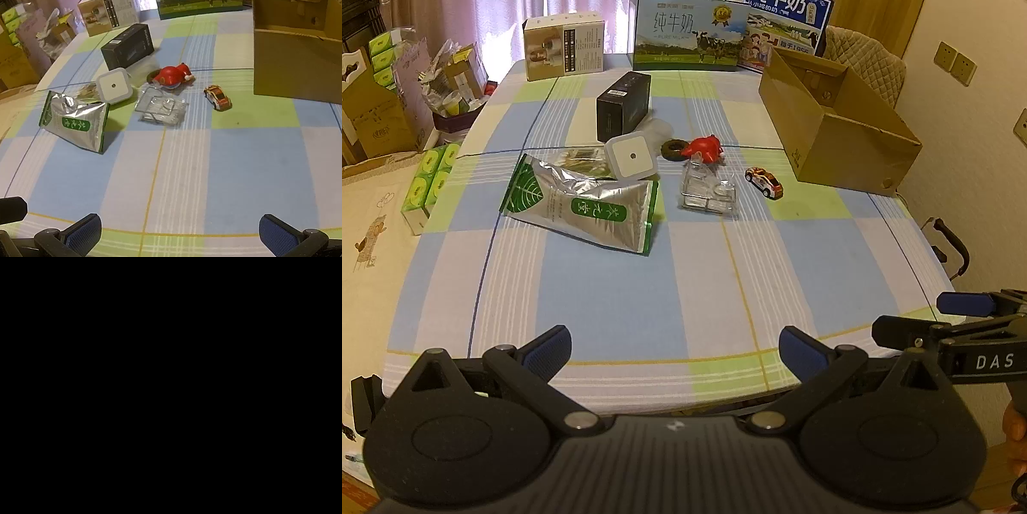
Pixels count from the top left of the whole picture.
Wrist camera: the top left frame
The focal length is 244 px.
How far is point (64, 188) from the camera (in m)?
0.358
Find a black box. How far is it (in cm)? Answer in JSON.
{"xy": [127, 46], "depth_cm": 49.1}
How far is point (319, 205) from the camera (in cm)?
27.4
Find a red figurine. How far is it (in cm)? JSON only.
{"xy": [172, 75], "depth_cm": 43.5}
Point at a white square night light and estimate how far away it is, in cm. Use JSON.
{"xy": [114, 88], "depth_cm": 44.3}
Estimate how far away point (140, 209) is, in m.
0.316
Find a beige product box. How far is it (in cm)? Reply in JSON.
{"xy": [108, 9], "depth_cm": 64.7}
